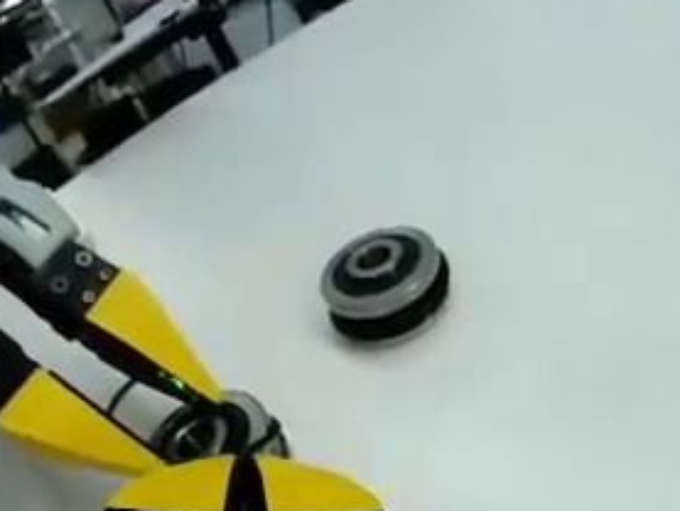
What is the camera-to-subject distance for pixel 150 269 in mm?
280

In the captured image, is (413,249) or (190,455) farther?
(413,249)

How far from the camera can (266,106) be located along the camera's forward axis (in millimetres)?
451

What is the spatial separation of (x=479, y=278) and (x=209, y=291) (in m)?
0.125

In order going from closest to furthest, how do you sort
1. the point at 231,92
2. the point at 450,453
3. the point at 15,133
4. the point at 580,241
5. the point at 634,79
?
the point at 450,453 < the point at 580,241 < the point at 634,79 < the point at 231,92 < the point at 15,133

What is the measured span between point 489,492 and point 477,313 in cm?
6.3

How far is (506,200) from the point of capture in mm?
205

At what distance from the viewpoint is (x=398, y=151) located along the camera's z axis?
10.97 inches

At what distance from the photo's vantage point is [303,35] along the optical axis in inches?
27.20

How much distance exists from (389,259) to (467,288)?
0.029 metres

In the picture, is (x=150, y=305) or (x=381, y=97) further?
(x=381, y=97)

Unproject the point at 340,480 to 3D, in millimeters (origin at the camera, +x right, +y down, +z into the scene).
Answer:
(1, 44, 95)

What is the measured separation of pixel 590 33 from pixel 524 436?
29.7 cm

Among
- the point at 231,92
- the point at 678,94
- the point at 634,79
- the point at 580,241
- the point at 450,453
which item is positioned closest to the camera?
the point at 450,453

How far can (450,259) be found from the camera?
0.624 ft

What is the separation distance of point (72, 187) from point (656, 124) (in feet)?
1.800

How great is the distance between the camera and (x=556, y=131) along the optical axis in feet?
0.755

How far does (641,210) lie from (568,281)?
44 mm

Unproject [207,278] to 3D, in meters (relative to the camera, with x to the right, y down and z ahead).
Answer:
(-0.064, 0.012, 0.247)

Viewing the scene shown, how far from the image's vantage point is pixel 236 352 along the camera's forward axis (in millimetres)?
193

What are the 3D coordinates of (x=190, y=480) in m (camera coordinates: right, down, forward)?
(-0.027, 0.044, 0.091)

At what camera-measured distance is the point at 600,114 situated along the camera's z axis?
225mm

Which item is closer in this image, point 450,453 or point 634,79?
point 450,453
